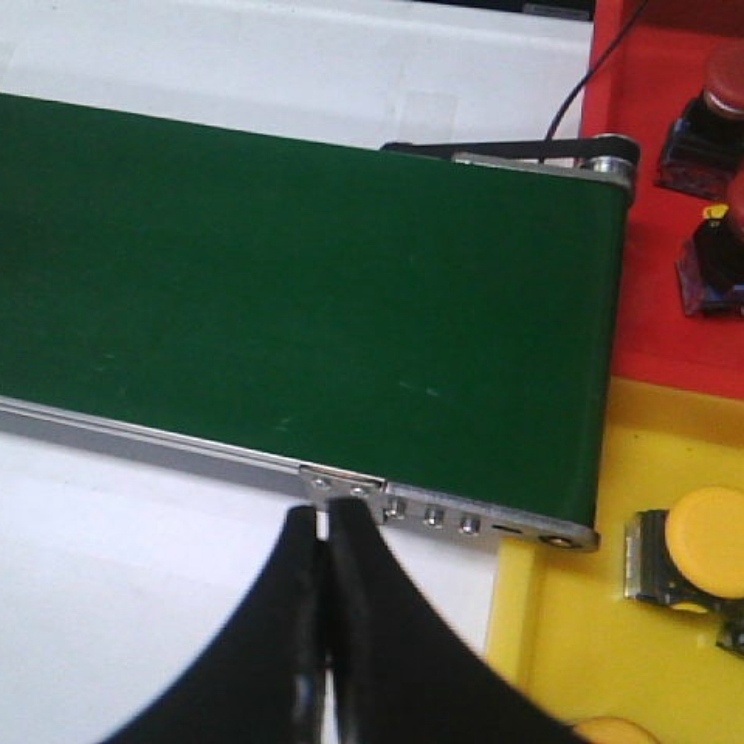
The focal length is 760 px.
The forward distance from the fingertips along the approach axis to the yellow tray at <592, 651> is sixteen centimetres.
I need to move sideways to line up with the yellow button at <723, 535>, and the move is thirteen centimetres right.
Seen from the wrist camera, the yellow tray sits off the gripper axis vertically, at sixteen centimetres down.
To bring the tool in line with the yellow tray, nudge it right.
